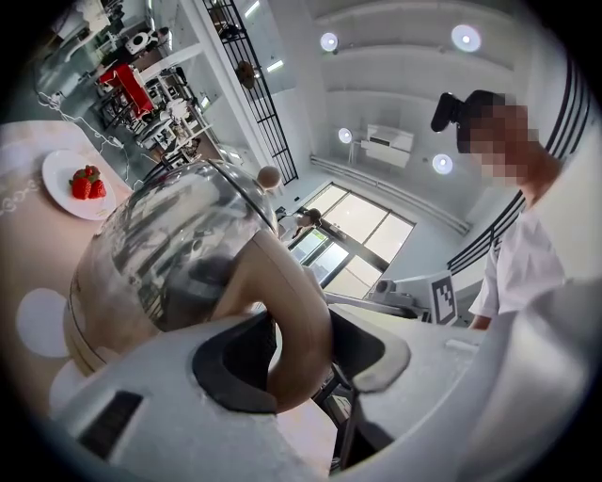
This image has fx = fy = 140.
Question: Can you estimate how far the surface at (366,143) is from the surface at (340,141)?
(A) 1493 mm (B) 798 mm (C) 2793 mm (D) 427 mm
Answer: A

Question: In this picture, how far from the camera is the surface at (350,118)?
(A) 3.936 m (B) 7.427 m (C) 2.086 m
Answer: A

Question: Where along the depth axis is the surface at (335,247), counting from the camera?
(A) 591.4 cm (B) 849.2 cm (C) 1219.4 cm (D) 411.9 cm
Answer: D

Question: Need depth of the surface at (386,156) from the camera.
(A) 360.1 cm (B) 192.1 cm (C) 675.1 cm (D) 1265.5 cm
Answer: A

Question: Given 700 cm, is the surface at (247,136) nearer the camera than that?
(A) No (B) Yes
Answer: B

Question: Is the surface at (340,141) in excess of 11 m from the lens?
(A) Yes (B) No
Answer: B

